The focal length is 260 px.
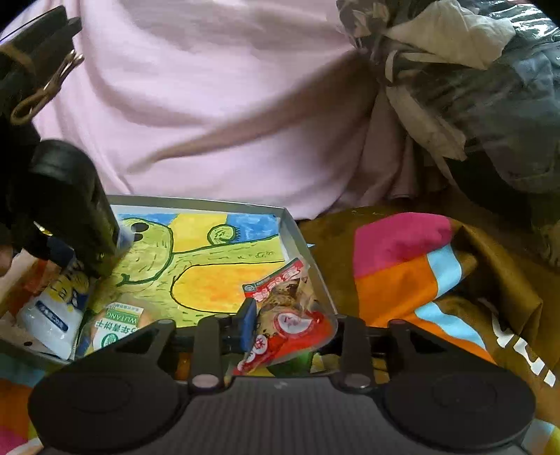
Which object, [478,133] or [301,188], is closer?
[478,133]

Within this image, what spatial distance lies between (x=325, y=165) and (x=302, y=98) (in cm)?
10.6

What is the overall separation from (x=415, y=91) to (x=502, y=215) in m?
0.176

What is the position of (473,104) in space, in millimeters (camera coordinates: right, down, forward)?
(181, -132, 169)

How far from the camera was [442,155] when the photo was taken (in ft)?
0.841

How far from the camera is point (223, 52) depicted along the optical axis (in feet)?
0.995

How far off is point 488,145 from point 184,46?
41.1 centimetres

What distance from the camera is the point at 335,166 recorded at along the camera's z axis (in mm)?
366

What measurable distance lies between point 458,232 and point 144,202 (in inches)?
13.84

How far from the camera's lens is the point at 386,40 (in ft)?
0.631

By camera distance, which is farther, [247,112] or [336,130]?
[336,130]

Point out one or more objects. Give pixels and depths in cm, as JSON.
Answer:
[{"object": "striped blanket", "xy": [403, 273], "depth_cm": 18.8}, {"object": "green-labelled pack", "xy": [119, 326], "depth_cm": 13.4}]

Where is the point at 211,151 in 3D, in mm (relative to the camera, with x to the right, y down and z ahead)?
(-94, -124, 324)

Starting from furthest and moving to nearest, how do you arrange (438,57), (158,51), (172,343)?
1. (158,51)
2. (438,57)
3. (172,343)

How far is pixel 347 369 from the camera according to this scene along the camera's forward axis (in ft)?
0.198

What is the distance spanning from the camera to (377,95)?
37.7 centimetres

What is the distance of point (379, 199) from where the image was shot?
0.355 meters

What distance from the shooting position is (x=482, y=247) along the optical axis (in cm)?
16.0
